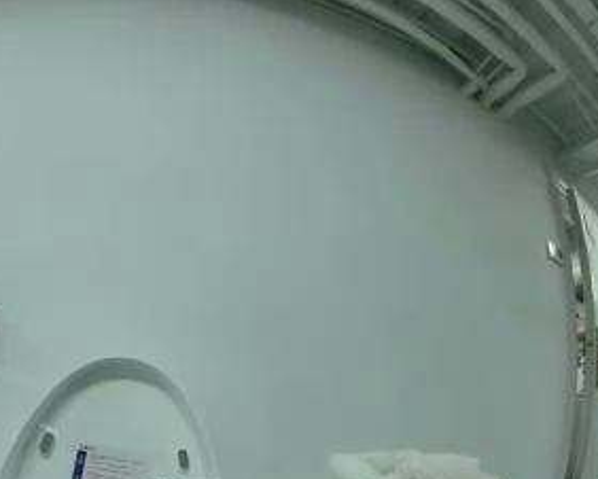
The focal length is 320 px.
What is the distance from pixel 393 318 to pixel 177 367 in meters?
0.67

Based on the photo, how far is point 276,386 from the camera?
764 millimetres

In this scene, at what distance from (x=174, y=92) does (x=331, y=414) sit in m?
1.04

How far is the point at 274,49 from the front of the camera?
123.4 cm

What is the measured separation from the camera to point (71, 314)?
583 millimetres

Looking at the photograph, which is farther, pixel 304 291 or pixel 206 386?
pixel 304 291

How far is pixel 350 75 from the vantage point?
1373mm

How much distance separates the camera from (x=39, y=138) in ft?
2.31

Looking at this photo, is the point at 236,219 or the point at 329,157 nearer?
the point at 236,219

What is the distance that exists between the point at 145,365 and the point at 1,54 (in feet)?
3.78

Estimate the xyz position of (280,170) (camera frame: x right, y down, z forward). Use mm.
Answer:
(-48, -204, 1010)

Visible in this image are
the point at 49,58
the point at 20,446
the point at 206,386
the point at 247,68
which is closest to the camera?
the point at 20,446

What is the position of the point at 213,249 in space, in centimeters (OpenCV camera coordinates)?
(-21.3, 1.9, 81.3)

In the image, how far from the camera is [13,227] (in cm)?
58.7

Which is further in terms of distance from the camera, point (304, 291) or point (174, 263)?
point (304, 291)

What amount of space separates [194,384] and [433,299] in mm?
848

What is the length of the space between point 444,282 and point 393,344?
0.34 meters

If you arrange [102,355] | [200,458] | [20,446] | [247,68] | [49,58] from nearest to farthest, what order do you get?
[20,446], [200,458], [102,355], [49,58], [247,68]

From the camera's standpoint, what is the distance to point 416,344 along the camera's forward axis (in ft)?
3.41

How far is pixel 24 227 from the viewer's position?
0.60m

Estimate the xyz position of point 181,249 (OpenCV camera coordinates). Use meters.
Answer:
(-0.284, 0.015, 0.772)

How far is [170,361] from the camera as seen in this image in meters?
0.66

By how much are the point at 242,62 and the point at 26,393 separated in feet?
4.05
